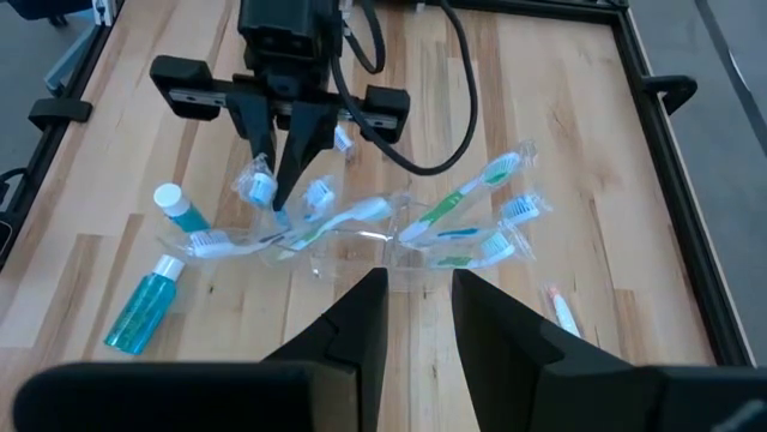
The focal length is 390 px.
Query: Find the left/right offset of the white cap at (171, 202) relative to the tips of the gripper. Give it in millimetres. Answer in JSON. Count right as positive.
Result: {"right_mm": -187}
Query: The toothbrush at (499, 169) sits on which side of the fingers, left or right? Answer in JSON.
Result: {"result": "right"}
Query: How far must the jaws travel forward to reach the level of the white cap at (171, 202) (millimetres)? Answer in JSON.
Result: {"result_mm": 209}
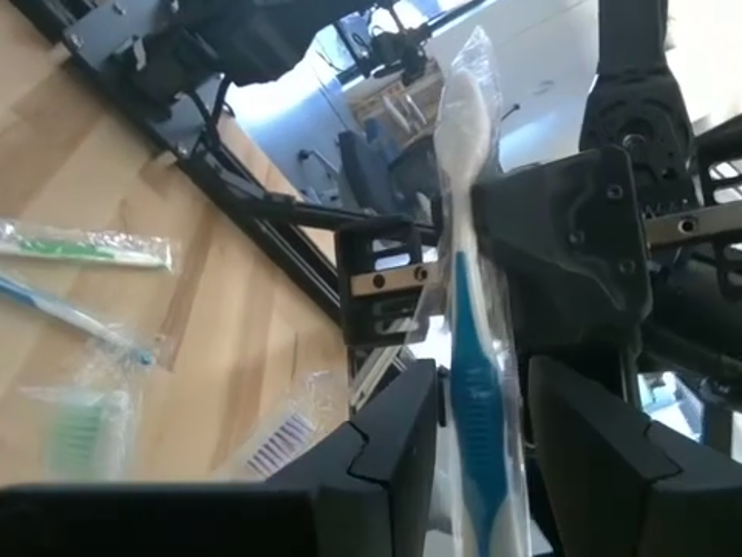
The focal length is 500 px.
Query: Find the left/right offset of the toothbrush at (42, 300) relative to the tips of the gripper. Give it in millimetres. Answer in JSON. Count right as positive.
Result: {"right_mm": -247}
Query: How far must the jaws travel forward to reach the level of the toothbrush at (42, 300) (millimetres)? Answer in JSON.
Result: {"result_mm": 174}
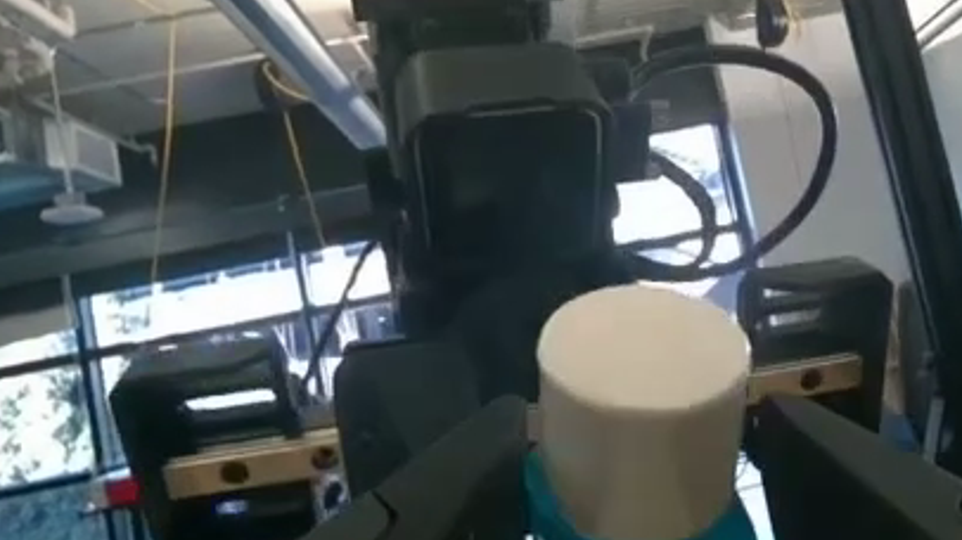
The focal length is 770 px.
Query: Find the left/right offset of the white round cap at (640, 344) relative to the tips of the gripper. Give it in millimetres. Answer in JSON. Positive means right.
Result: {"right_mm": -4}
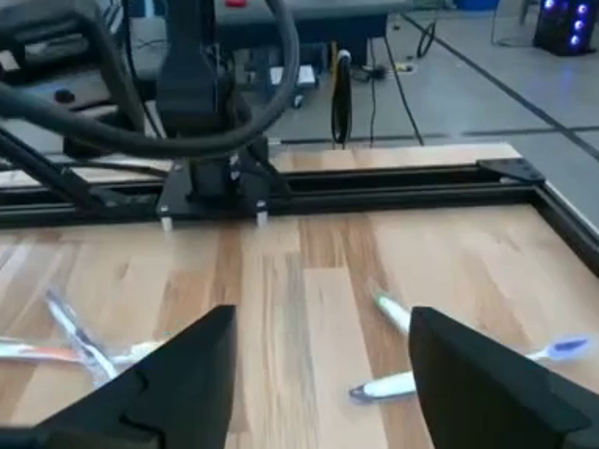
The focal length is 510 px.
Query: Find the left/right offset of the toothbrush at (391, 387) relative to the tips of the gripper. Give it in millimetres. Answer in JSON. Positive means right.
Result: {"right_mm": 72}
